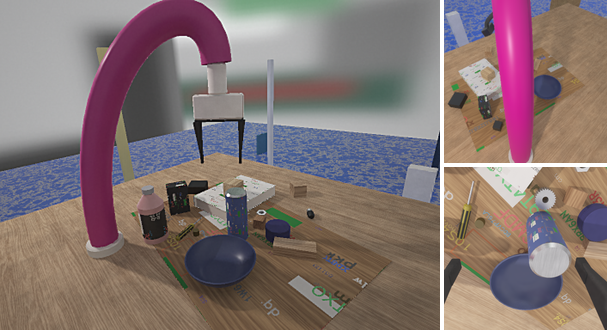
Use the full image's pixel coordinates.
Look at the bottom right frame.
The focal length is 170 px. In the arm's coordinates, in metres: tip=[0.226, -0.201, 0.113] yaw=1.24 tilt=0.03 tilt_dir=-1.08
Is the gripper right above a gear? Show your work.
Gear: at (546, 201)
Going straight down, the gripper lands at: (519, 202)
Gap right in the picture ≈ 0.045 m
Gap up in the picture ≈ 0.006 m
Picture right, in the arm's axes = (cos(yaw), sin(yaw)) = (cos(1.24), sin(1.24)) = (0.325, 0.946)
Picture up, in the arm's axes = (-sin(yaw), cos(yaw)) = (-0.946, 0.325)
Move = gap right × picture right + gap up × picture up = 0.045 × (0.325, 0.946) + 0.006 × (-0.946, 0.325) = (0.009, 0.045) m
Goal = tip + move = (0.226, -0.201) + (0.009, 0.045) = (0.235, -0.156) m
Length of the move = √(0.009² + 0.045²) = 0.046 m
Lined up (within 0.02 m)? 0.046 ≥ 0.02, so no
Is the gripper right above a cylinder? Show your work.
Cylinder: at (597, 222)
Going straight down, the gripper lands at: (519, 202)
Gap right in the picture ≈ 0.134 m
Gap up in the picture ≈ -0.024 m
Picture right, in the arm's axes = (cos(yaw), sin(yaw)) = (cos(1.24), sin(1.24)) = (0.325, 0.946)
Picture up, in the arm's axes = (-sin(yaw), cos(yaw)) = (-0.946, 0.325)
Move = gap right × picture right + gap up × picture up = 0.134 × (0.325, 0.946) + (-0.024) × (-0.946, 0.325) = (0.066, 0.119) m
Goal = tip + move = (0.226, -0.201) + (0.066, 0.119) = (0.292, -0.082) m
Length of the move = √(0.066² + 0.119²) = 0.136 m
Lined up (within 0.02 m)? 0.136 ≥ 0.02, so no
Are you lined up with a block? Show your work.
Block: at (574, 197)
Going straight down, the gripper lands at: (519, 202)
Gap right in the picture ≈ 0.090 m
Gap up in the picture ≈ 0.016 m
Picture right, in the arm's axes = (cos(yaw), sin(yaw)) = (cos(1.24), sin(1.24)) = (0.325, 0.946)
Picture up, in the arm's axes = (-sin(yaw), cos(yaw)) = (-0.946, 0.325)
Move = gap right × picture right + gap up × picture up = 0.090 × (0.325, 0.946) + 0.016 × (-0.946, 0.325) = (0.014, 0.090) m
Goal = tip + move = (0.226, -0.201) + (0.014, 0.090) = (0.240, -0.111) m
Length of the move = √(0.014² + 0.090²) = 0.091 m
Lined up (within 0.02 m)? 0.091 ≥ 0.02, so no
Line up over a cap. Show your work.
Cap: at (479, 223)
Going straight down, the gripper lands at: (519, 202)
Gap right in the picture ≈ -0.074 m
Gap up in the picture ≈ -0.034 m
Picture right, in the arm's axes = (cos(yaw), sin(yaw)) = (cos(1.24), sin(1.24)) = (0.325, 0.946)
Picture up, in the arm's axes = (-sin(yaw), cos(yaw)) = (-0.946, 0.325)
Move = gap right × picture right + gap up × picture up = -0.074 × (0.325, 0.946) + (-0.034) × (-0.946, 0.325) = (0.008, -0.081) m
Goal = tip + move = (0.226, -0.201) + (0.008, -0.081) = (0.234, -0.282) m
Length of the move = √(0.008² + (-0.081)²) = 0.081 m
Lined up to begin with (within 0.02 m)? 0.081 ≥ 0.02, so no
